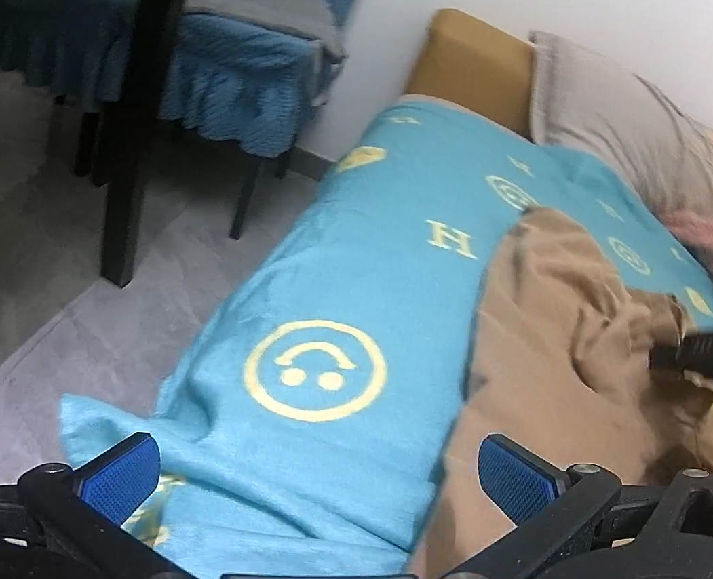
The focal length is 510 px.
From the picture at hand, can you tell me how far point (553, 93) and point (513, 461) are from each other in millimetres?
997

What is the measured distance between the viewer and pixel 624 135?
2.961ft

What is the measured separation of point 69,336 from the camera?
26.53 inches

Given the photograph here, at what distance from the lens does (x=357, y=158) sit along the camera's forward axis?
0.578m

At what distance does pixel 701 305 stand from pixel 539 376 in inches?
23.82

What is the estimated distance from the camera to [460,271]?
409mm

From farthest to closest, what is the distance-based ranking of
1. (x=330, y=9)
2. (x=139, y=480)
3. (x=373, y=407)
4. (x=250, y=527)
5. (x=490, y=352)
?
(x=330, y=9)
(x=490, y=352)
(x=373, y=407)
(x=250, y=527)
(x=139, y=480)

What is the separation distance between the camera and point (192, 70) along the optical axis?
2.699ft

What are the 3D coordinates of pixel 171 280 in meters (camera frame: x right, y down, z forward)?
(-0.325, -0.018, 0.852)

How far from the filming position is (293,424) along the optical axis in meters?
0.233

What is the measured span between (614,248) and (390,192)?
0.357m

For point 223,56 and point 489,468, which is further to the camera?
point 223,56

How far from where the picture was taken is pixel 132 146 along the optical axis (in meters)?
0.660

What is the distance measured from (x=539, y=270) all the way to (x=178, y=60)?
29.10 inches

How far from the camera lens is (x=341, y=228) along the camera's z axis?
416 millimetres

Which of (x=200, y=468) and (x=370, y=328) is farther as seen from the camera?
(x=370, y=328)

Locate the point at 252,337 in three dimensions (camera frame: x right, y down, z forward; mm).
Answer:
(-59, 27, 284)

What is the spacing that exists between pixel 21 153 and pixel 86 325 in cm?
58.6

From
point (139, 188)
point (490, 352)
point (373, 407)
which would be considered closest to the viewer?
point (373, 407)

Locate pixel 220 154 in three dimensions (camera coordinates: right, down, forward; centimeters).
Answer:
(-35.0, -35.8, 126.1)

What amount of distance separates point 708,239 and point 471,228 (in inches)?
28.22

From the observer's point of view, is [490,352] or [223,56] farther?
[223,56]

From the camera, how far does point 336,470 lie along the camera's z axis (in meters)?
0.216
